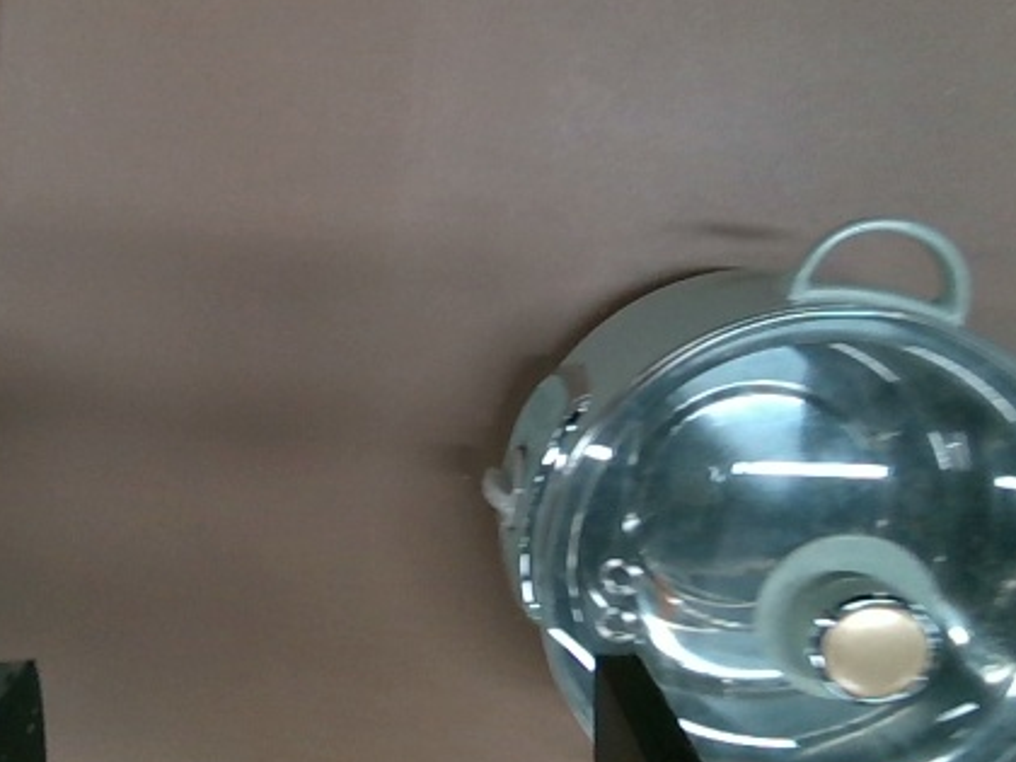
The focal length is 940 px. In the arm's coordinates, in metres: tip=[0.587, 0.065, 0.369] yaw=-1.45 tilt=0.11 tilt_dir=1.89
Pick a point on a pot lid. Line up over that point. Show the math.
Pot lid: pixel (835, 584)
Spot straight below the gripper: (427, 348)
Error right in the picture ≈ 0.162 m
Error up in the picture ≈ -0.062 m
Picture right, in the arm's axes = (cos(yaw), sin(yaw)) = (cos(-1.45), sin(-1.45)) = (0.121, -0.993)
Picture up, in the arm's axes = (-sin(yaw), cos(yaw)) = (0.993, 0.121)
Move = error right * picture right + error up * picture up = 0.162 * (0.121, -0.993) + (-0.062) * (0.993, 0.121) = (-0.042, -0.168) m
Goal = tip + move = (0.587, 0.065) + (-0.042, -0.168) = (0.545, -0.103) m
Distance to move = sqrt((-0.042)^2 + (-0.168)^2) = 0.173 m
Lined up already (within 0.02 m)? 0.173 >= 0.02, so no
